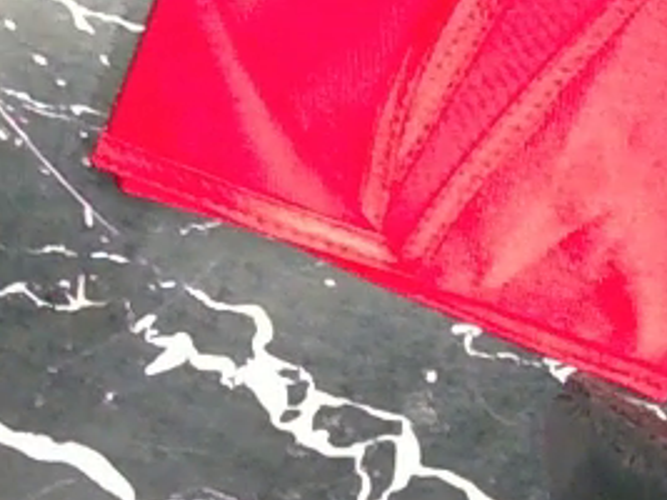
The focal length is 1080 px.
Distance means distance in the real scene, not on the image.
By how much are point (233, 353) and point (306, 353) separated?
0.063 ft

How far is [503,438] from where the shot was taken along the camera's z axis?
30.4 cm

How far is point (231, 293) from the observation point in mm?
273

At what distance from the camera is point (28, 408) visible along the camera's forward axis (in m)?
0.266

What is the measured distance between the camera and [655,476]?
4.50 inches

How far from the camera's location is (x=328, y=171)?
0.251m

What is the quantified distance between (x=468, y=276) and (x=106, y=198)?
3.66 inches

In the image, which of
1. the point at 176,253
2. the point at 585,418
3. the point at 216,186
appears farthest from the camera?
the point at 176,253

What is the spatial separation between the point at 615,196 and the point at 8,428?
0.544 feet

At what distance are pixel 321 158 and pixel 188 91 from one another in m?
0.035

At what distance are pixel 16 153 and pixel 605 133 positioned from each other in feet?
0.483

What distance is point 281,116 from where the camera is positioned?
9.66 inches

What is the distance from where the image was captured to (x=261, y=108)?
24.0 cm

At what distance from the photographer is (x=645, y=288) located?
0.289 meters

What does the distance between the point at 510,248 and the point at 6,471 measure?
0.460 feet

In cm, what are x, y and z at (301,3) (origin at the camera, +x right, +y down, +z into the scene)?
(-0.8, -5.6, 24.7)

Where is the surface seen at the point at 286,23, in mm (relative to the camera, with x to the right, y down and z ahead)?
(-11, -51, 246)

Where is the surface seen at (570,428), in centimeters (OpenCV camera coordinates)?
(3.0, 2.3, 14.3)

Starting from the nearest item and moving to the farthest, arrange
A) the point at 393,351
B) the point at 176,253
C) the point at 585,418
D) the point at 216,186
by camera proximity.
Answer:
the point at 585,418 → the point at 216,186 → the point at 176,253 → the point at 393,351

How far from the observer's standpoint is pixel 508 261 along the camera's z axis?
280 millimetres

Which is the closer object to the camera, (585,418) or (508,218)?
(585,418)

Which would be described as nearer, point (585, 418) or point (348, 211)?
point (585, 418)

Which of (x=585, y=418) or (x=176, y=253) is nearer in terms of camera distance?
(x=585, y=418)
